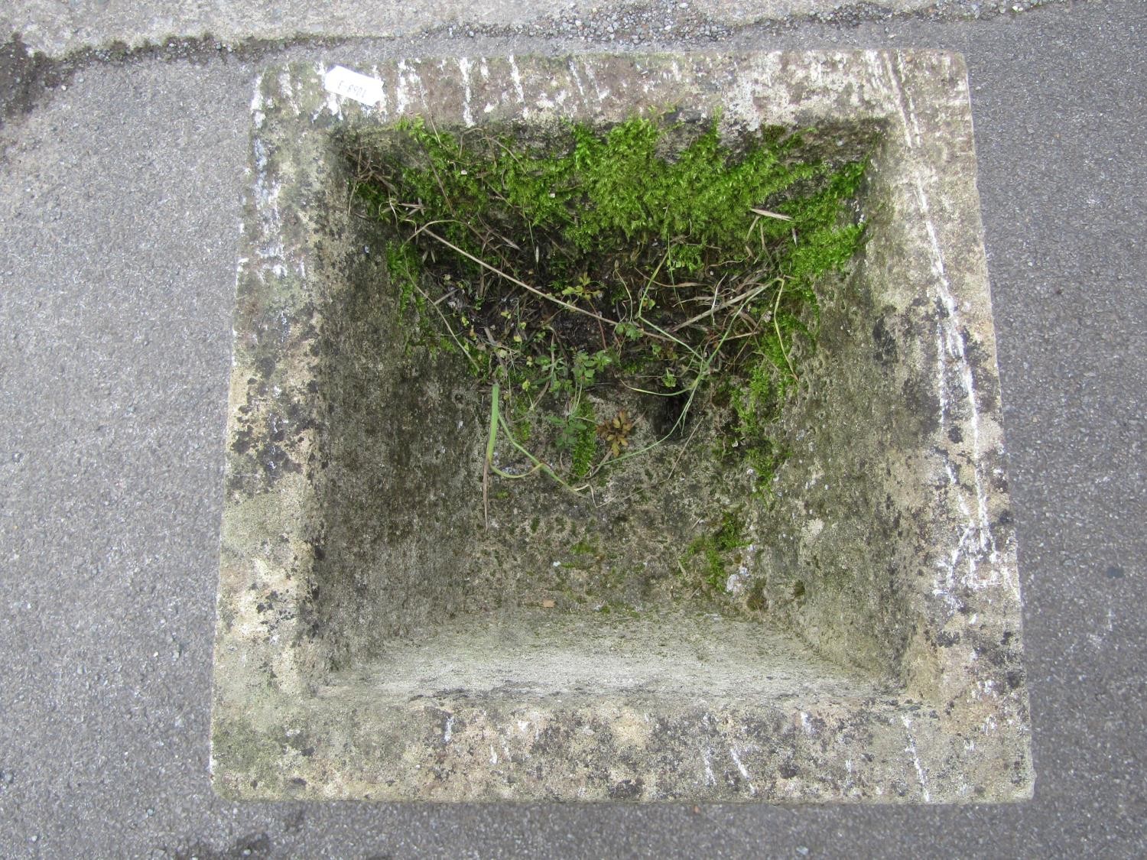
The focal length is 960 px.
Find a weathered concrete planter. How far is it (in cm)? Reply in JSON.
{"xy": [637, 683], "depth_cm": 56.5}
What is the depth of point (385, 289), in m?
0.621
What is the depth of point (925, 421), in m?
0.538
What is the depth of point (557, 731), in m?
0.520
